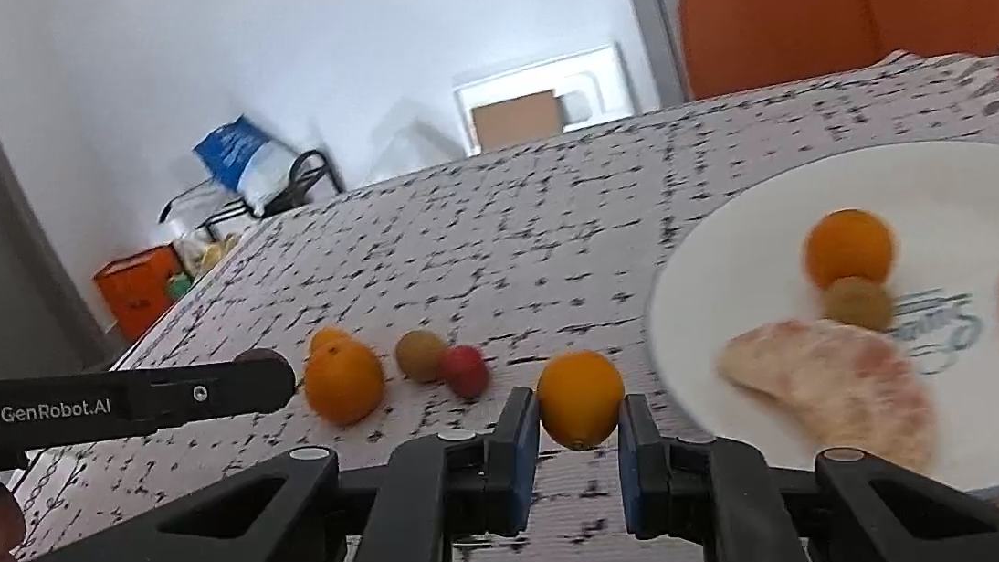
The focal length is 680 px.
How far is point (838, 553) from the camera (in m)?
0.075
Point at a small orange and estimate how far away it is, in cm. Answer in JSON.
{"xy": [846, 244], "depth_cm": 25.6}
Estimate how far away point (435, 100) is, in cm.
188.8
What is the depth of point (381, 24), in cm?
178.8
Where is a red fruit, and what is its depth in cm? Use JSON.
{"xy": [465, 372], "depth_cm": 29.6}
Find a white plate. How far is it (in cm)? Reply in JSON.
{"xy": [962, 206], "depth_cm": 27.8}
